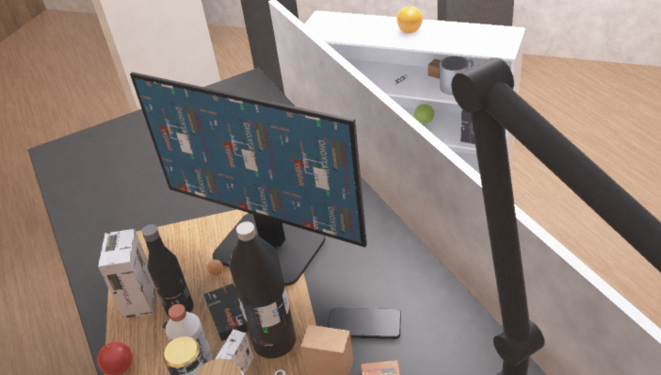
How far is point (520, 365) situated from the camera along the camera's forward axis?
1095 millimetres

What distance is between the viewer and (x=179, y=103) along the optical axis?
1.351m

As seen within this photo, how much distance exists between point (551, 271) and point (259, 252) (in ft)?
1.721

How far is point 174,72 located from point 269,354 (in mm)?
1304

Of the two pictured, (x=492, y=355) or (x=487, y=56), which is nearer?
(x=492, y=355)

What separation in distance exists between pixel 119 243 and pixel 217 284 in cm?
23.2

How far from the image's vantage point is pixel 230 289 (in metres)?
1.419

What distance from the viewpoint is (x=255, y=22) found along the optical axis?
254.8 centimetres

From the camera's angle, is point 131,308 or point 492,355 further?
point 131,308

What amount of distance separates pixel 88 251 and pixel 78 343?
96.3 centimetres

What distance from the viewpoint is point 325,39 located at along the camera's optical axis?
2.132 meters

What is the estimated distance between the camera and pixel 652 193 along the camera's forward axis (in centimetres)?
267.6

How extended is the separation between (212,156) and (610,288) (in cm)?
80.1

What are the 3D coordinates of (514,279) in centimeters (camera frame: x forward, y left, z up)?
(100.7, -27.4, -13.7)

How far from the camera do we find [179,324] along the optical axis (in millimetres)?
1228

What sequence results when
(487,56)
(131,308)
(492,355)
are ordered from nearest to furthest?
1. (492,355)
2. (131,308)
3. (487,56)

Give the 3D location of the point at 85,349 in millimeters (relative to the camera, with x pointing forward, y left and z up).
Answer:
(2378, 865, -569)

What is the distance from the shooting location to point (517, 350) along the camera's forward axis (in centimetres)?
105.5

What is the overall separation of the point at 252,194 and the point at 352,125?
0.350 m

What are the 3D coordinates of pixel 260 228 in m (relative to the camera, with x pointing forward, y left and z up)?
(1.512, 0.157, -0.092)

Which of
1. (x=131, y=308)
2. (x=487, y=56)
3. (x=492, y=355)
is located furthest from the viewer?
(x=487, y=56)

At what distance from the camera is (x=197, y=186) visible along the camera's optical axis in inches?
59.26
